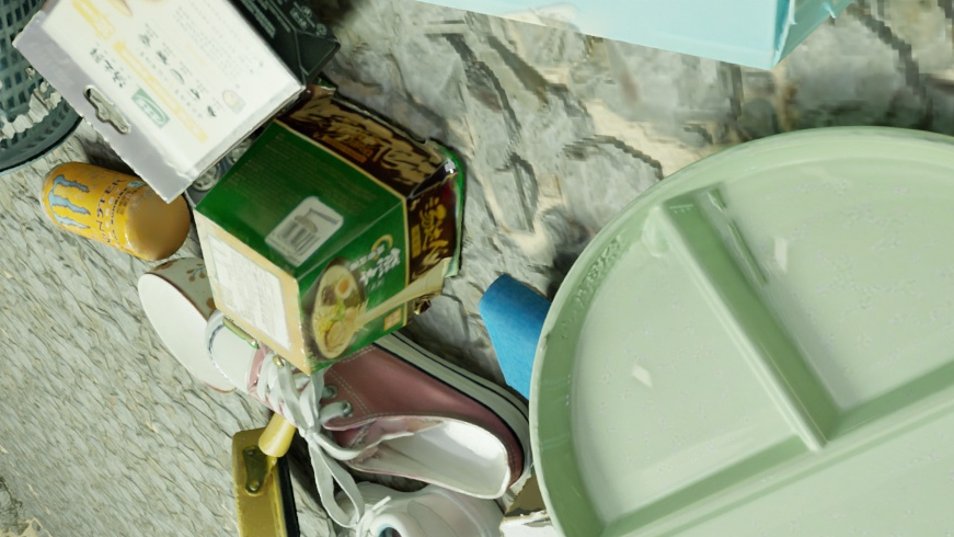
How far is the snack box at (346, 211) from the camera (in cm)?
54.5
